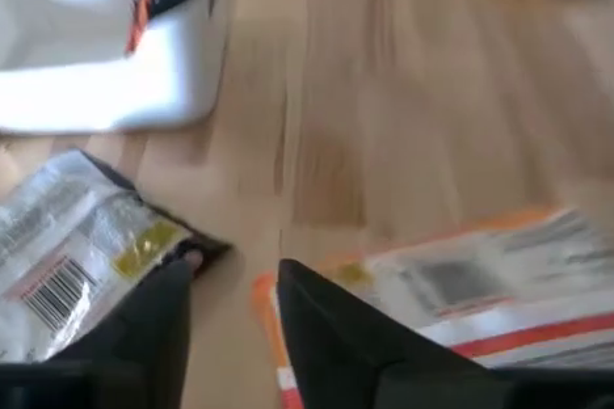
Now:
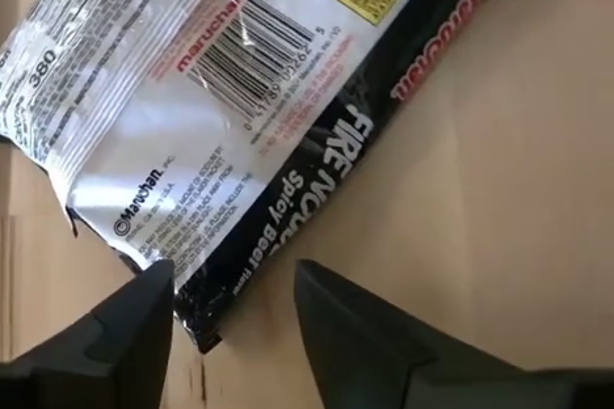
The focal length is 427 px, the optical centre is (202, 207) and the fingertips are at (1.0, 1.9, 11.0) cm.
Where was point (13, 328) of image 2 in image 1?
out of view
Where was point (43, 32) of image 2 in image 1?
out of view
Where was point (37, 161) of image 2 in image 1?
out of view
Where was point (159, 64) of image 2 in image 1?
[10, 291]
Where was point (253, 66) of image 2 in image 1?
[64, 297]
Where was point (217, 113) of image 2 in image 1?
[36, 327]
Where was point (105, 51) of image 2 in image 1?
out of view
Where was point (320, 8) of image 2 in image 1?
[103, 269]
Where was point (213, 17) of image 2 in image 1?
[47, 267]
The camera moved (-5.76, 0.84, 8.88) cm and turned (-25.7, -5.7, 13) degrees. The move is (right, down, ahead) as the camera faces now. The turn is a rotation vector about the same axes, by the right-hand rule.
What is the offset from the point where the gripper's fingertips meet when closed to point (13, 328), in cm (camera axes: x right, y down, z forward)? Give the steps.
In image 1: out of view, so can't triangulate
Depth by eye ≈ 16.2 cm
Right of the camera = (x - centre x) * depth / focal length = (13 - 202) * 16.2 / 427 = -7.2 cm
Down from the camera = (y - centre y) * depth / focal length = (328 - 207) * 16.2 / 427 = 4.6 cm
Offset = (right, down, depth) - fingertips = (-7.2, 4.6, 16.2) - (1.0, 1.9, 11.0) = (-8.2, 2.7, 5.2) cm
Is that point where the fingertips would close? no
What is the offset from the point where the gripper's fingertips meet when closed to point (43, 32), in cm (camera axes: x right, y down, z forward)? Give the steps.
In image 1: out of view, so can't triangulate
Depth by eye ≈ 13.5 cm
Right of the camera = (x - centre x) * depth / focal length = (43 - 202) * 13.5 / 427 = -5.0 cm
Down from the camera = (y - centre y) * depth / focal length = (32 - 207) * 13.5 / 427 = -5.5 cm
Offset = (right, down, depth) - fingertips = (-5.0, -5.5, 13.5) - (1.0, 1.9, 11.0) = (-6.0, -7.4, 2.5) cm
Is that point where the fingertips would close? no
